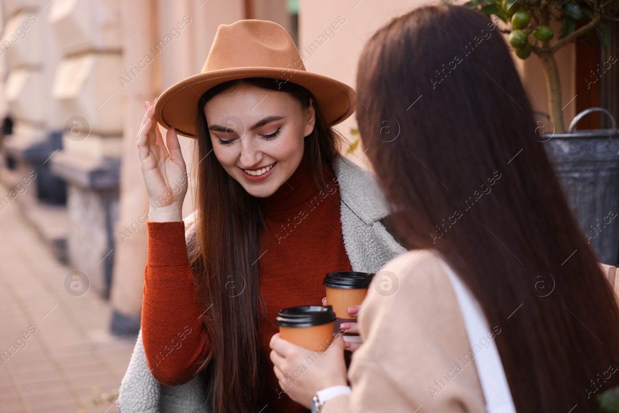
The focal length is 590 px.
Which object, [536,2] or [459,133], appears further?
[536,2]

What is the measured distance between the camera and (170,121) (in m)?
2.20

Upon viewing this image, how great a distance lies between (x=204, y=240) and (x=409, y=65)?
1.21 metres

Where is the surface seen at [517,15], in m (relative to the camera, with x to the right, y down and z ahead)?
(0.73, -0.68, 2.09)

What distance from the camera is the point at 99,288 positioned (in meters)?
5.65

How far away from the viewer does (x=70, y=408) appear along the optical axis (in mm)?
3752

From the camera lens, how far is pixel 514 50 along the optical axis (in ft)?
7.10

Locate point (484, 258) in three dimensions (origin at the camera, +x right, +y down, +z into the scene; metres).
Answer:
(0.31, 0.09, 1.04)

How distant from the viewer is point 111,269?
17.9ft

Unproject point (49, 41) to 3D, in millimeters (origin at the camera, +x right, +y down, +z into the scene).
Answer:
(-3585, -2266, 8117)

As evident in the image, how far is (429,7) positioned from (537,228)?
0.49 metres

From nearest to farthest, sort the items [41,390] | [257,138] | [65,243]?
1. [257,138]
2. [41,390]
3. [65,243]

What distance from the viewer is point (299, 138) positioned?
2.04 metres

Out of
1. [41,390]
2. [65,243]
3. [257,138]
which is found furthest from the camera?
[65,243]

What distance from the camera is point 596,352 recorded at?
1.13m

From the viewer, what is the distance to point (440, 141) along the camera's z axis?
43.1 inches

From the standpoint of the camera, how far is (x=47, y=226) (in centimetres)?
742

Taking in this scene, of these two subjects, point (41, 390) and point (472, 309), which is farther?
point (41, 390)

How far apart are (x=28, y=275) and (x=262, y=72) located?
5.93m

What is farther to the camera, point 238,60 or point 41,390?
point 41,390

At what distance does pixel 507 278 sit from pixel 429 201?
0.20 metres

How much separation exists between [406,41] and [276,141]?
868 mm

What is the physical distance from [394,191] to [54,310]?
527 cm
